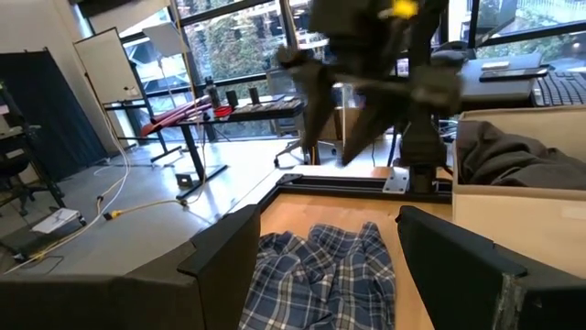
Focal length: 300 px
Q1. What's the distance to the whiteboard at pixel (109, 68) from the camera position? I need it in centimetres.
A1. 418.9 centimetres

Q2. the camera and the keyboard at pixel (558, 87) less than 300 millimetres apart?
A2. nope

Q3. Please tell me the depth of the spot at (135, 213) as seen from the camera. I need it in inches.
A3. 119.5 inches

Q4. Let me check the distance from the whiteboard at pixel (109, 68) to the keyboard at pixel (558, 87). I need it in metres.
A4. 4.931 metres

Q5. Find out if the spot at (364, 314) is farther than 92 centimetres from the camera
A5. nope

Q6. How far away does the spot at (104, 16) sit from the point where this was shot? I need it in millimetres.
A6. 4223 millimetres

